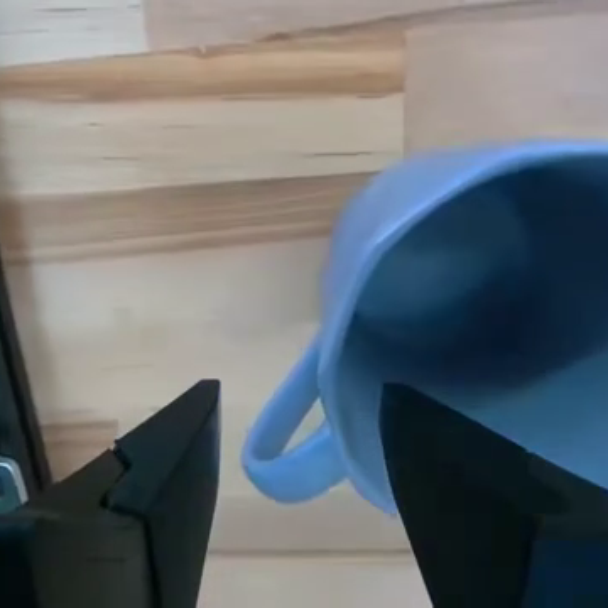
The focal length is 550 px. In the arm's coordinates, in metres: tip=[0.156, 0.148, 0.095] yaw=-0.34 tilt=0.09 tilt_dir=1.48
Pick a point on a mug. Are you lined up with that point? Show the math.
Mug: pixel (497, 247)
Spot straight below the gripper: (286, 290)
Offset right in the picture ≈ 0.070 m
Offset up in the picture ≈ 0.019 m
Picture right, in the arm's axes = (cos(yaw), sin(yaw)) = (cos(-0.34), sin(-0.34)) = (0.943, -0.333)
Picture up, in the arm's axes = (-sin(yaw), cos(yaw)) = (0.333, 0.943)
Move = offset right × picture right + offset up × picture up = 0.070 × (0.943, -0.333) + 0.019 × (0.333, 0.943) = (0.072, -0.005) m
Target = tip + move = (0.156, 0.148) + (0.072, -0.005) = (0.228, 0.143) m
Distance to move = √(0.072² + (-0.005)²) = 0.072 m
Lined up (within 0.02 m)? 0.072 ≥ 0.02, so no
